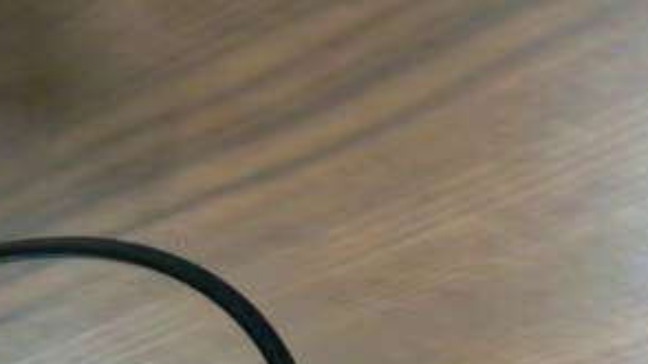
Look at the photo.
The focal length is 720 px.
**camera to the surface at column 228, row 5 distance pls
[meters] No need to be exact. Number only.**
0.15

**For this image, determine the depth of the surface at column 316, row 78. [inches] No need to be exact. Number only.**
6

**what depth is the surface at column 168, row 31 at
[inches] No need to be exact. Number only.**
6

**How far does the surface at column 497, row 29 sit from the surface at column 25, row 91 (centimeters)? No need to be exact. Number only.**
10

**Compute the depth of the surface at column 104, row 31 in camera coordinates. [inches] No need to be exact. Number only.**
6

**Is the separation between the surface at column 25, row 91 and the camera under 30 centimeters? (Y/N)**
Y.

